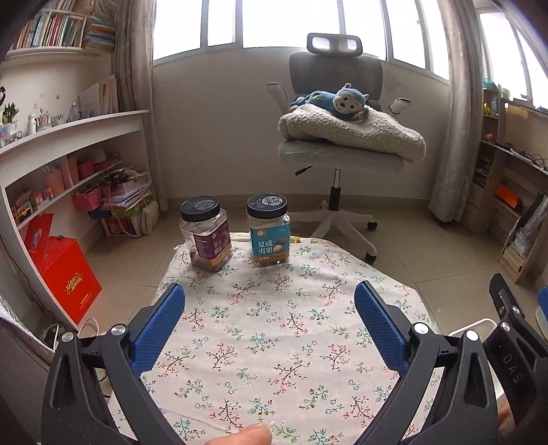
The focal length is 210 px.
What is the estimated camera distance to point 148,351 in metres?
0.068

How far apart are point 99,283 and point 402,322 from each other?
1.188 m

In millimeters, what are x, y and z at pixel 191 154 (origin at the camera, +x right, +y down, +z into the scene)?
(-511, -477, 1266)

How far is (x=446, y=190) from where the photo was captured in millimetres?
1053

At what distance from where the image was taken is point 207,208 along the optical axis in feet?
1.469

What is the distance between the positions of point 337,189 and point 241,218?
2.015ft

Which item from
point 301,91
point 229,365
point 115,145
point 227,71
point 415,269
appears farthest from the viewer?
point 115,145

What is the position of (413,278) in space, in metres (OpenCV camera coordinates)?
(0.660, 0.240, 0.788)

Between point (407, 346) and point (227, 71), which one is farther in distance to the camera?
point (227, 71)

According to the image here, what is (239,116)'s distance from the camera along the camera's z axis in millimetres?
1156

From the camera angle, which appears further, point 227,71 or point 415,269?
point 227,71

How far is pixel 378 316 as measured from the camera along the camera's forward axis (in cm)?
8.5

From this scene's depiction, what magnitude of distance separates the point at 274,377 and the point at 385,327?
0.291m

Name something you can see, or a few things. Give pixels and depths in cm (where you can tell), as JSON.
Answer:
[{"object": "office chair", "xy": [342, 155], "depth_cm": 65.2}, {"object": "red box", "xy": [65, 270]}, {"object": "floral cloth", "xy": [274, 329], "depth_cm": 37.1}]

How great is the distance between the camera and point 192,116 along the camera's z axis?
114.0cm

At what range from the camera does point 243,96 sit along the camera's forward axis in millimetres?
1090

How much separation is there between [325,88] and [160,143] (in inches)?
42.64

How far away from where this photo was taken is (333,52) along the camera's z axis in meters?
0.826
